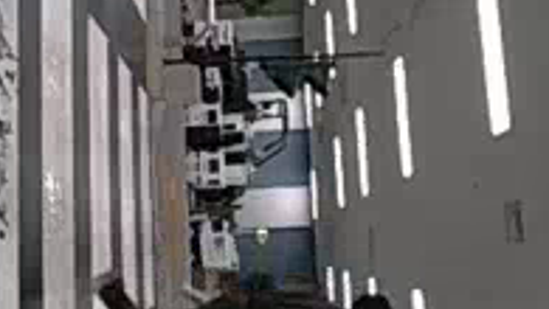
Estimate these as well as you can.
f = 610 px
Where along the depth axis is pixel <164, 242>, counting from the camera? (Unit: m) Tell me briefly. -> About 6.79 m from the camera.
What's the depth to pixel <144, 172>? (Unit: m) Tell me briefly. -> Roughly 6.01 m from the viewpoint.
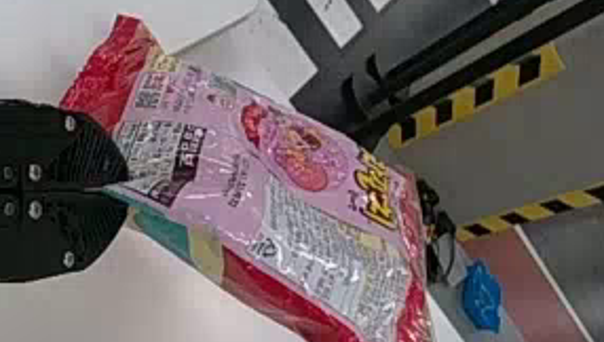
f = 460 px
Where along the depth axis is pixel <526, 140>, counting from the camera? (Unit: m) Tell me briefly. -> About 2.05 m from the camera.
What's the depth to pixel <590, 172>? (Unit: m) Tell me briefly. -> Roughly 2.01 m from the viewpoint.
